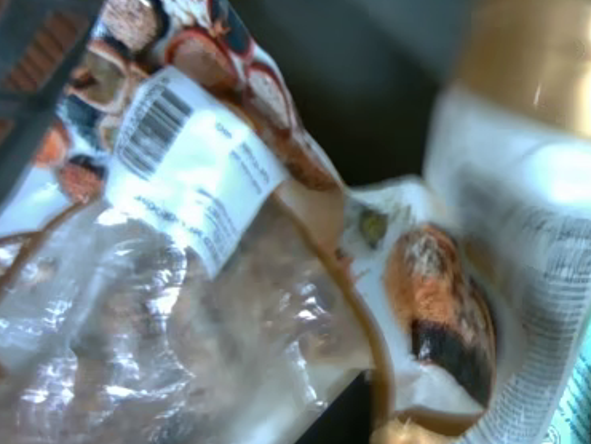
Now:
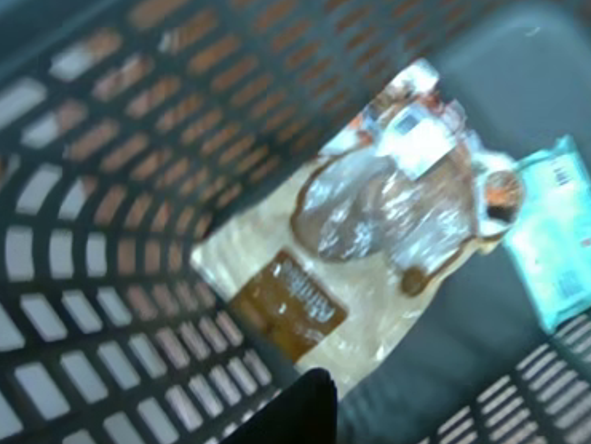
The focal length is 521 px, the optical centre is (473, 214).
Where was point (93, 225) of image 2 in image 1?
out of view
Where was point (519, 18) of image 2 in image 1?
out of view
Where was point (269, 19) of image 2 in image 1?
out of view
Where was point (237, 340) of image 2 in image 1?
out of view
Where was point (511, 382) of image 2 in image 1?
out of view
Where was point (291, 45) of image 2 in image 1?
out of view
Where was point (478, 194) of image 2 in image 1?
[375, 295]
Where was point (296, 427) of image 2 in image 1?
on the gripper
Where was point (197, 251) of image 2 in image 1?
out of view
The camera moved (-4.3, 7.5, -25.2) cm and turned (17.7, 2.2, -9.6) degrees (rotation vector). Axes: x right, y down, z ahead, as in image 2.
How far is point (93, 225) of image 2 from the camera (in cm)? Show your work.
Match in image 1: out of view, so can't triangulate
Depth by eye ≈ 30.9 cm
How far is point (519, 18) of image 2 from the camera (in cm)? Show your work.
Match in image 1: out of view, so can't triangulate
Depth by eye ≈ 43.1 cm
